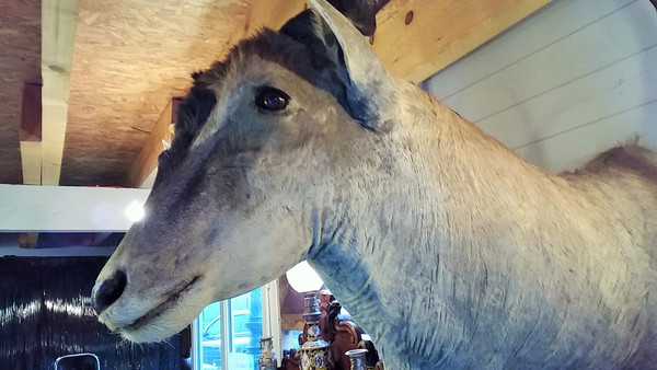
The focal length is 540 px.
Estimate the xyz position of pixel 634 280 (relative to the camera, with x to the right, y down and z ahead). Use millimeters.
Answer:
(384, 120, 682)

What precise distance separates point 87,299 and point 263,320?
121 inches

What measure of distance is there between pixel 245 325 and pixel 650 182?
3176 mm

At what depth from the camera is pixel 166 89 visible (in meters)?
2.19

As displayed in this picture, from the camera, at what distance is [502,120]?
3.68 feet

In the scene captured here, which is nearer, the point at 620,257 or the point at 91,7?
the point at 620,257

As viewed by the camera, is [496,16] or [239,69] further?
[496,16]

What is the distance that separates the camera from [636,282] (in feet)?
2.24

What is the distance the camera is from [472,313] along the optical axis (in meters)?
0.61

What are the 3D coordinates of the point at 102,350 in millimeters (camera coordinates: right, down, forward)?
(-2161, 1586, 5191)

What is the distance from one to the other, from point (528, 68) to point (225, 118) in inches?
27.3

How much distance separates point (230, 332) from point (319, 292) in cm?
199

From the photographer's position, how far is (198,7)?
1.60 m

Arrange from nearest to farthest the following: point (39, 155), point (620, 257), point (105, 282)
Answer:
point (105, 282)
point (620, 257)
point (39, 155)

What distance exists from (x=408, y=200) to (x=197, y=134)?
0.26 m

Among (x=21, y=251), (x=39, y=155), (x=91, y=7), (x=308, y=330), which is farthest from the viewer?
(x=21, y=251)

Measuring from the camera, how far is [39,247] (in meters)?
5.17

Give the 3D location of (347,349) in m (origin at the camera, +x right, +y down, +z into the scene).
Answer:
(0.06, 0.56, 1.83)

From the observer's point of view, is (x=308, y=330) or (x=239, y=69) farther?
(x=308, y=330)

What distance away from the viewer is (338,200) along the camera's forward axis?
62 centimetres

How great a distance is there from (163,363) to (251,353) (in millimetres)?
2304

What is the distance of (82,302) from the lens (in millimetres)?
5254

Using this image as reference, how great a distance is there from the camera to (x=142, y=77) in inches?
81.4
